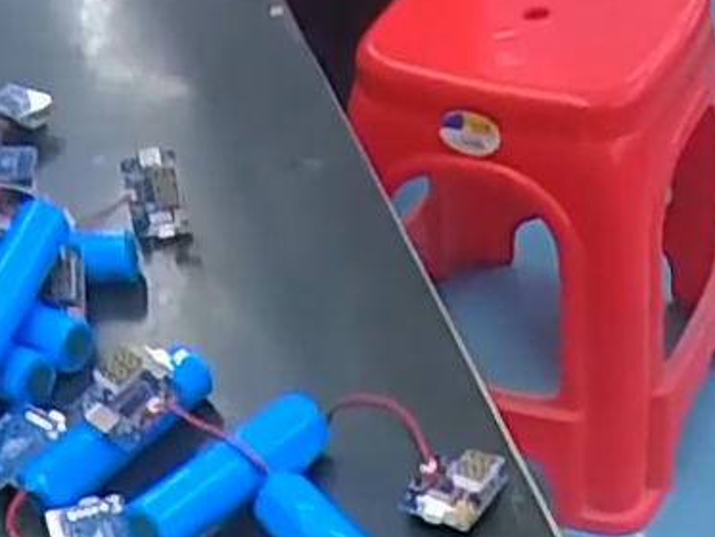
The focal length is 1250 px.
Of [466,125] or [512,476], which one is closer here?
[512,476]

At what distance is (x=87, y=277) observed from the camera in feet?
1.416

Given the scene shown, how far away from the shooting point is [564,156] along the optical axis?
1.061 metres

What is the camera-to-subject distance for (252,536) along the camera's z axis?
339 millimetres

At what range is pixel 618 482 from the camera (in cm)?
122.1

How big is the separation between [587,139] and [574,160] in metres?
0.021

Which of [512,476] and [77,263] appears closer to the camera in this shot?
[512,476]

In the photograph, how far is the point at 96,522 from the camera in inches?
13.19

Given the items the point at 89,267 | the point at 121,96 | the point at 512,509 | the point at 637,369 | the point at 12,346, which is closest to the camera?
the point at 512,509

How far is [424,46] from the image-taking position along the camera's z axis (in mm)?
1103

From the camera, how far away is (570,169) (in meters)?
1.070

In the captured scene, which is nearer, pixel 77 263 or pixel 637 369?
pixel 77 263

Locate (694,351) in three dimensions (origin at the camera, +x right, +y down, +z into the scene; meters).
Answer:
(0.338, 0.084, 1.253)

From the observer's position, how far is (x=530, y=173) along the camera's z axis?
107.3cm

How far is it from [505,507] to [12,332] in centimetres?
16.9

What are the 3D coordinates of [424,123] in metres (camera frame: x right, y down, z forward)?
(0.058, -0.123, 1.093)

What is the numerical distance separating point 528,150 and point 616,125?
0.080 meters

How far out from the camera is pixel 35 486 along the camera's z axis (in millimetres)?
350

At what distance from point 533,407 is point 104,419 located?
862 millimetres

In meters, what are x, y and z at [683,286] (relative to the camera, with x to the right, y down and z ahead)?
(0.352, 0.021, 1.360)

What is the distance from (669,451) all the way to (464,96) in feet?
1.396

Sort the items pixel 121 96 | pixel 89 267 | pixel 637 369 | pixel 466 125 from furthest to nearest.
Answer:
pixel 637 369 > pixel 466 125 > pixel 121 96 > pixel 89 267

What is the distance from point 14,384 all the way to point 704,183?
973mm
